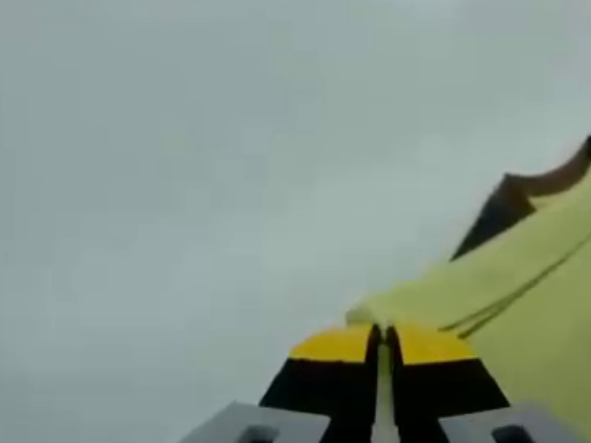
What distance separates the point at (562, 278) from the camera in inches?
about 5.8 inches
What distance separates the point at (499, 67) from the camera in inches?
about 9.6 inches
What distance separates the point at (114, 274) from the camera in inches?
about 6.2 inches
What distance separates the point at (135, 395) from the camera in inches?
about 5.3 inches
What distance separates the point at (431, 5) from the camera in inches?
about 11.1 inches
What distance separates the point at (266, 52) from the camera in inches?
about 9.0 inches
What's the distance to the point at (128, 351) from the camera position in inches?
about 5.6 inches
